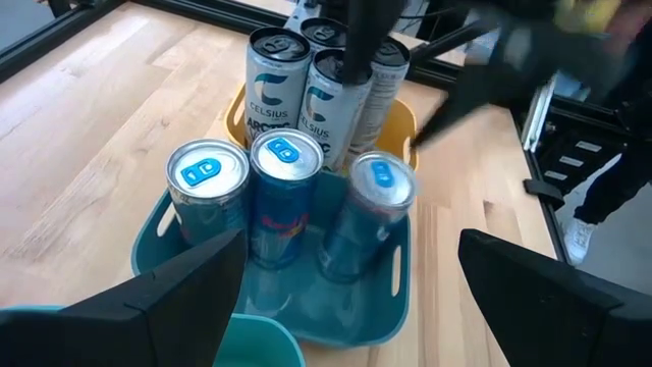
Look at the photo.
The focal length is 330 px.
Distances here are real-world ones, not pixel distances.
Straight-line distance, point (85, 122) to point (254, 268)? A rough figure will do. 280 mm
Would you say point (85, 122) or point (160, 275) is farther from the camera? point (85, 122)
Let me know the depth of point (431, 64). A rough figure will do. 633 mm
From where the camera is, is point (254, 268) the more distant one compared to point (82, 308)? True or false? true
